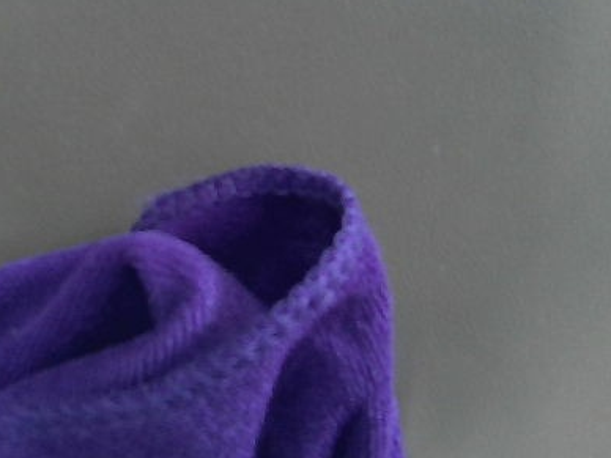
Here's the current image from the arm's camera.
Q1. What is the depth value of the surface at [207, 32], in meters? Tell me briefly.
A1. Looking through the camera, the surface at [207, 32] is about 0.139 m away.

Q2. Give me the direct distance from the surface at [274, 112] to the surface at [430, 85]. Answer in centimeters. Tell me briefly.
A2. Taking depth into account, the surface at [274, 112] and the surface at [430, 85] are 3.3 cm apart.

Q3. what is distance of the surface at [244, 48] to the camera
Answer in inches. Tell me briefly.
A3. From where the picture was taken, the surface at [244, 48] is about 5.6 in away.

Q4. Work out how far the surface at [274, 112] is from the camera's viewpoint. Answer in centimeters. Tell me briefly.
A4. The surface at [274, 112] appears at a camera distance of 14.6 cm.

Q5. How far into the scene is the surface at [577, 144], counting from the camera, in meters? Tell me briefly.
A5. From the viewpoint of this photo, the surface at [577, 144] is 0.160 m away.

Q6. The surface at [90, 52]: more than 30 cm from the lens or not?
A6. No.

